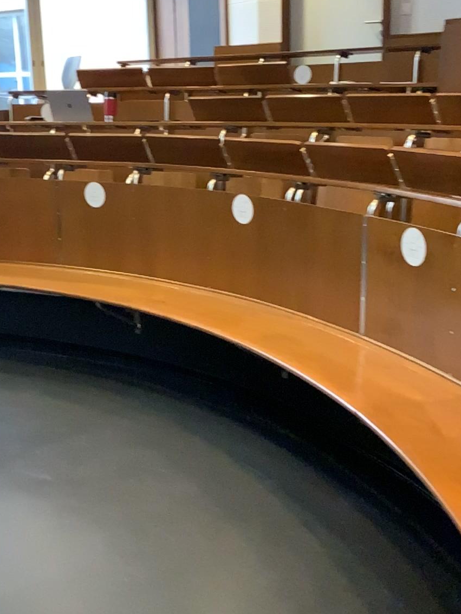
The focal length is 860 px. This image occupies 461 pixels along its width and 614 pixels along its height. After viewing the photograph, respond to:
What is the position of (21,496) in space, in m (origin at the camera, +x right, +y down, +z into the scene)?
(-0.79, 0.72, 3.30)

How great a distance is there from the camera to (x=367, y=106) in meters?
4.73

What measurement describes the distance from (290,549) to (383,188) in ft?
4.65

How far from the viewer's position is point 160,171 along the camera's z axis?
4.52 meters

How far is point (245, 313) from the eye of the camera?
3.85 metres

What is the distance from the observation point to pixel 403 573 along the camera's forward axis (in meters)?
2.76

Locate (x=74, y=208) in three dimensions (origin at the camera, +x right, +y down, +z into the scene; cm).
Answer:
(-89, -56, 488)

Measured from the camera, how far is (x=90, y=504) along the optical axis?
3.23m

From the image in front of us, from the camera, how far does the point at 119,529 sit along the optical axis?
10.0 feet

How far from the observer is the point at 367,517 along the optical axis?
3102 mm

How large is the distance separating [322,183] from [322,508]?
4.53 feet

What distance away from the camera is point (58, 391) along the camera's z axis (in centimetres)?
438

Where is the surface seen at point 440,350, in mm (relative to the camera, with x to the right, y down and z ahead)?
(740, 152, 3084)

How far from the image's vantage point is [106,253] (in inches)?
189
